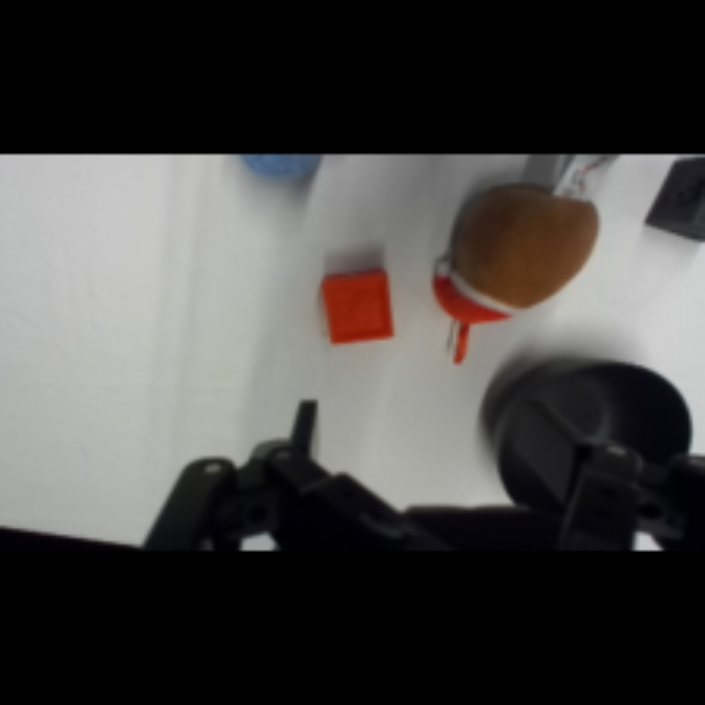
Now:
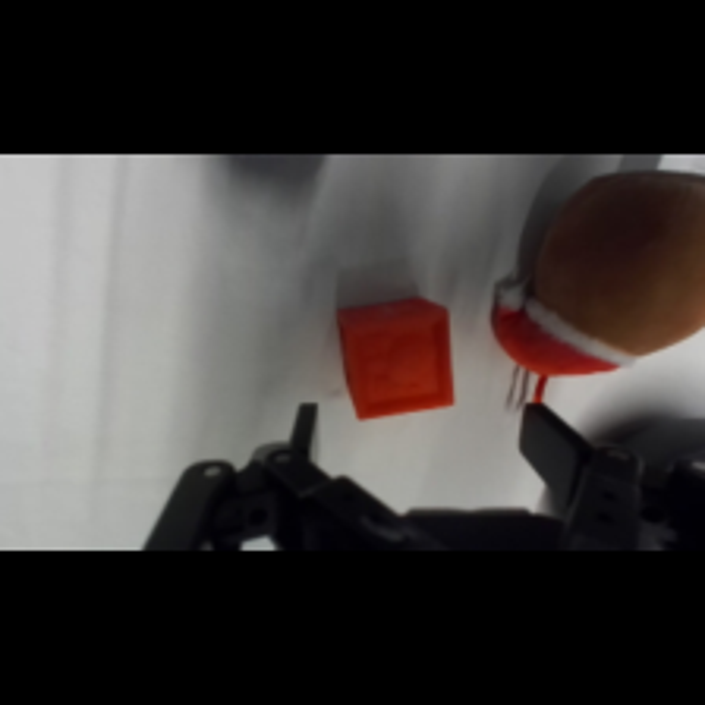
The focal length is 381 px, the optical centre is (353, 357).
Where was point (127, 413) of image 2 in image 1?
[188, 341]
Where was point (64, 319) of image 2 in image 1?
[152, 278]
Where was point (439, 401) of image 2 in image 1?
[383, 334]
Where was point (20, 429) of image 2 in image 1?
[123, 348]
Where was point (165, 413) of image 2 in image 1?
[212, 342]
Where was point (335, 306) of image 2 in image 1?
[323, 273]
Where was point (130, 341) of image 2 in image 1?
[192, 293]
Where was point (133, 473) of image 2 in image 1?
[191, 382]
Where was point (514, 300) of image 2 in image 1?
[444, 270]
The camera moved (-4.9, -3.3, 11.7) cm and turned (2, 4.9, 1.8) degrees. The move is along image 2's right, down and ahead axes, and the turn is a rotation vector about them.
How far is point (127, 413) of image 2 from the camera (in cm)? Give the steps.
Same point in image 1: (188, 341)
Lens distortion: small
Without the rotation = (188, 341) rotated by (-2, -4.9, -1.8) degrees = (148, 360)
Shift in y = 360 - 413 = -53 px
Pixels from centre = 360 - 357 = 3 px
Depth = (focal length · move down - pixels from centre · move ahead) / shift = (381 · (-3.3) - 3 · 11.7) / (-53) = (-1257.3 - 35.1) / (-53) = -1292.4 / (-53) = 24.4 cm
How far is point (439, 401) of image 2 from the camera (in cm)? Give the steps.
Same point in image 1: (383, 334)
Lens distortion: small
Without the rotation = (383, 334) rotated by (-2, -4.9, -1.8) degrees = (350, 347)
Shift in x = 350 - 439 = -89 px
Pixels from centre = 350 - 353 = -3 px
Depth = (focal length · move right - pixels from centre · move ahead) / shift = (381 · (-4.9) - (-3) · 11.7) / (-89) = (-1866.9 - (-35.1)) / (-89) = -1831.8 / (-89) = 20.6 cm
